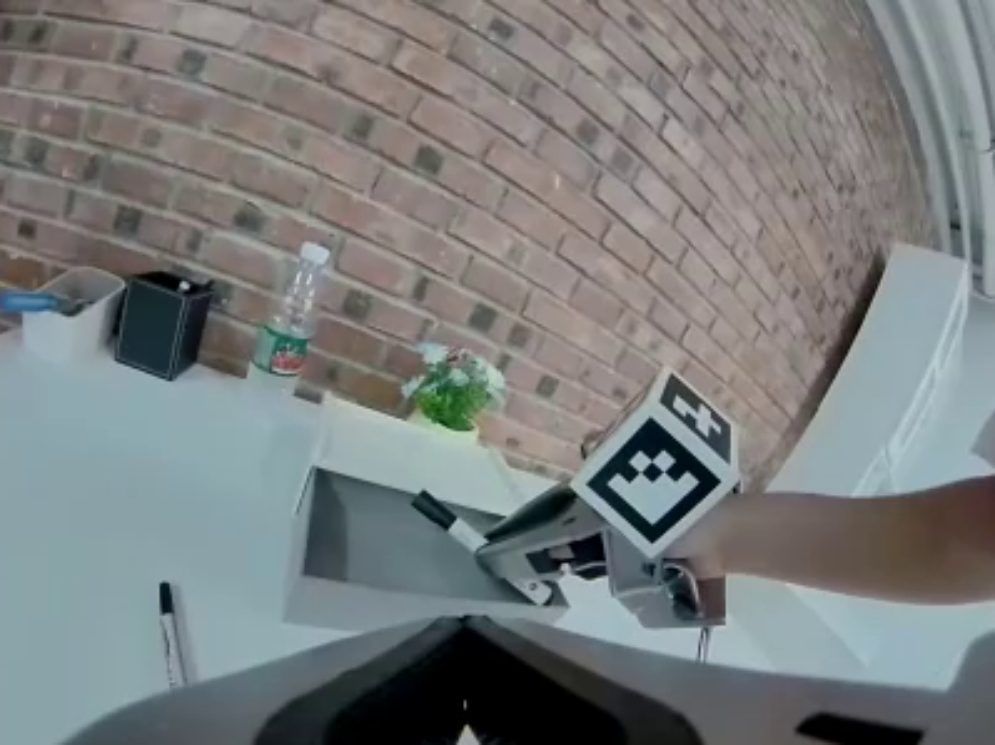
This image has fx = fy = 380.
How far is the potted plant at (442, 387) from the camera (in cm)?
53.7
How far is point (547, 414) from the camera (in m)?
0.729
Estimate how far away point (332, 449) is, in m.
0.341
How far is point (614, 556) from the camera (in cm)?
20.3
